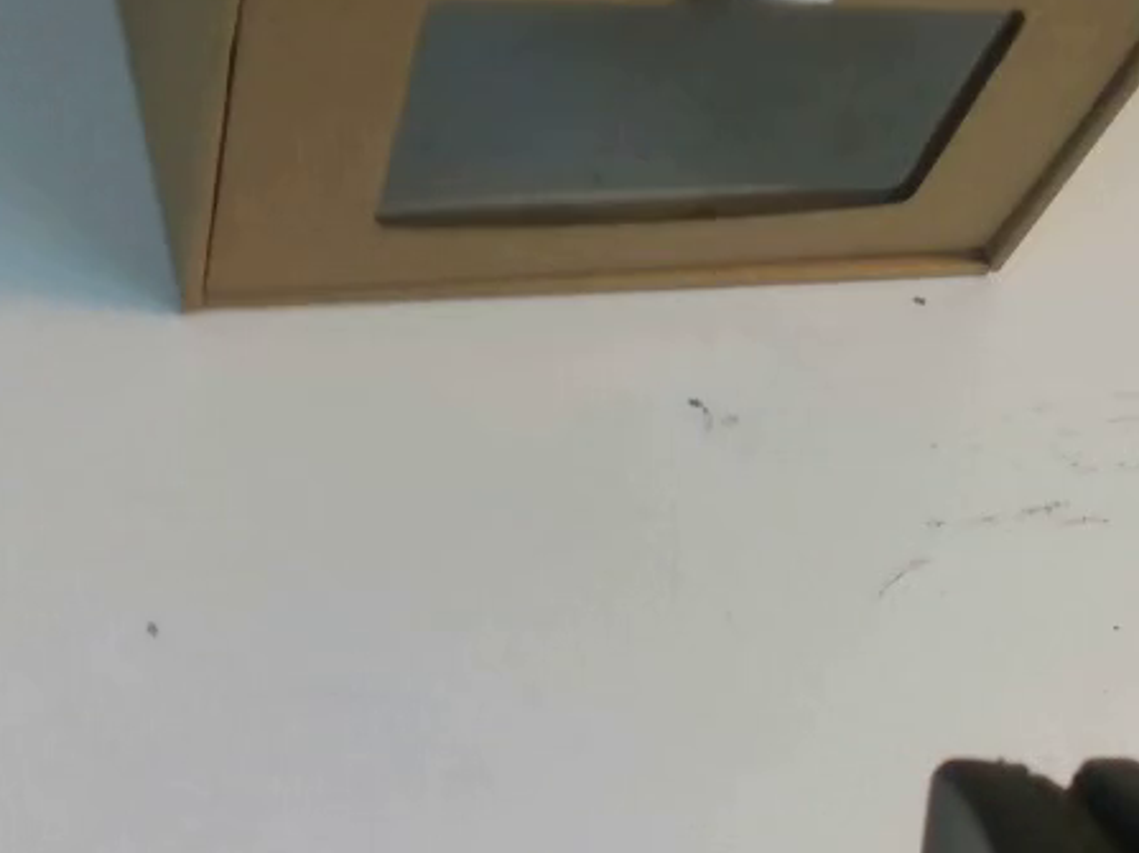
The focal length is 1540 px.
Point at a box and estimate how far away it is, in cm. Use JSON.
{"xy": [332, 64], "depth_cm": 36.7}
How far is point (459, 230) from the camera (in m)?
0.433
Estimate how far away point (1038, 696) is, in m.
0.435
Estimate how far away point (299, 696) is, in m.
0.384
